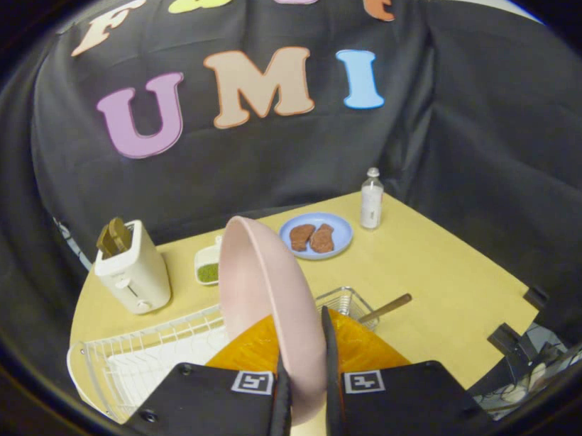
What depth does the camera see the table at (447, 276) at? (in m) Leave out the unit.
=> 0.467
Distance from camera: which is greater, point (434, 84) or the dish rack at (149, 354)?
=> point (434, 84)
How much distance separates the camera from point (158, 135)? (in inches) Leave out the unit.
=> 24.8
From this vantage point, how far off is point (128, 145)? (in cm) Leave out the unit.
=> 59.3
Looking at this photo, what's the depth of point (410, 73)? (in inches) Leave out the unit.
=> 31.0
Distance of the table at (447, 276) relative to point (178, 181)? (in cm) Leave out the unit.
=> 89.7
